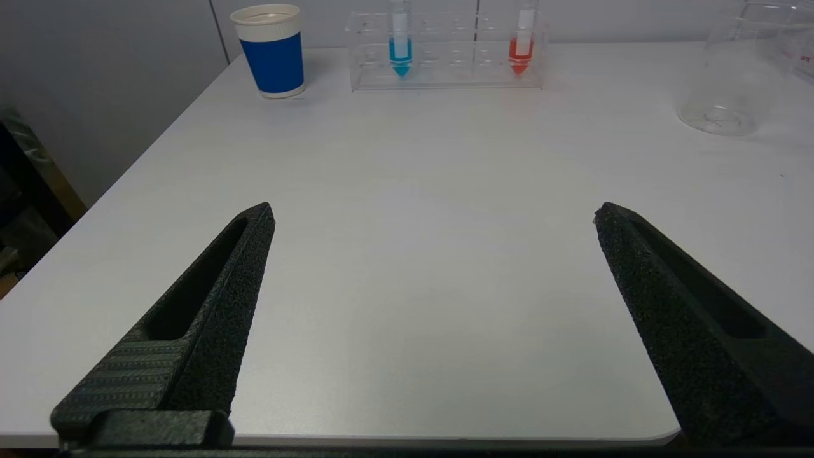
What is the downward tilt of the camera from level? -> 41°.
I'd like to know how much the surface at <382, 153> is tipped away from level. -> 0°.
